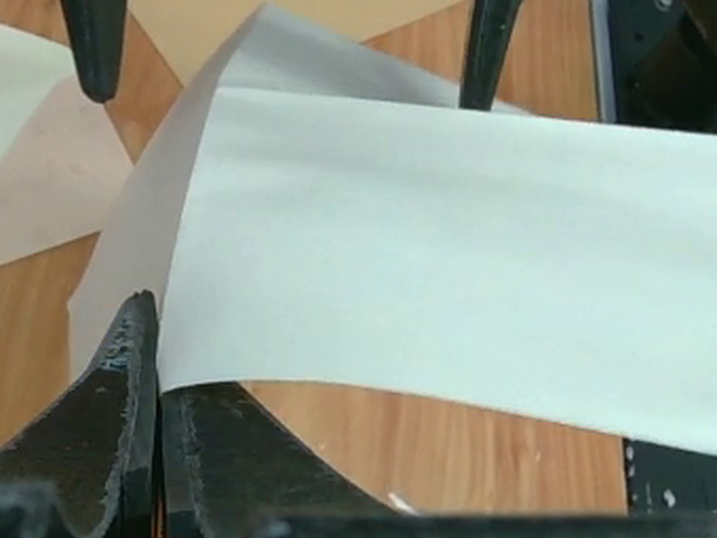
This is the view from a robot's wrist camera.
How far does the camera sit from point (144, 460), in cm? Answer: approximately 8.6 centimeters
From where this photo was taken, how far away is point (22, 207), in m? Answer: approximately 0.490 meters
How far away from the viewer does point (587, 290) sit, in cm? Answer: approximately 15.1 centimeters
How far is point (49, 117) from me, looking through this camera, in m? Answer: approximately 0.521 meters
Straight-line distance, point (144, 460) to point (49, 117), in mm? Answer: approximately 477 millimeters
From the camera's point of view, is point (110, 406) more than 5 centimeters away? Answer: yes
